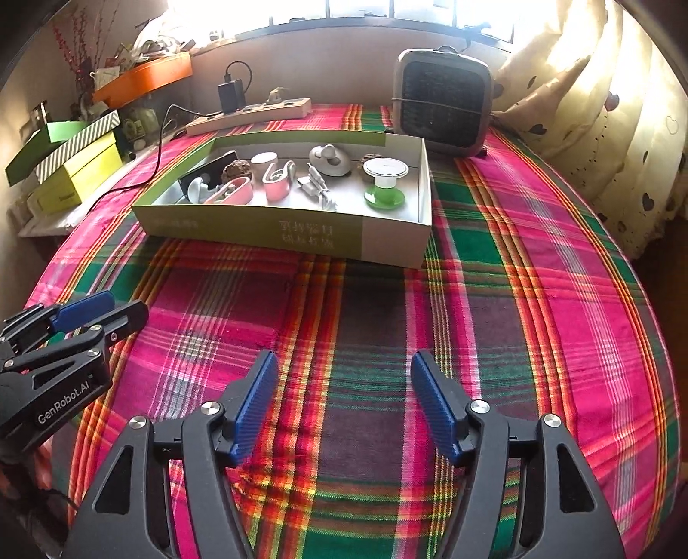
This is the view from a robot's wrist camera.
* **line length the spot at (286, 476) to the spot at (327, 463) (millimeters):** 19
* **the spot at (286, 476) z-depth (millimeters):** 91
* **the spot at (327, 463) distance from lens (millimeters):** 95
* **the spot at (417, 207) or the spot at (465, 398) farther away:** spot at (417, 207)
* **the spot at (307, 68) z distance from camera (millimeters):** 446
* **the spot at (465, 398) to the spot at (417, 207) straight line (millimeters):** 160
* **the spot at (550, 248) distance to camera (millimeters):** 175
* **distance from camera to the spot at (281, 200) (millimeters):** 211
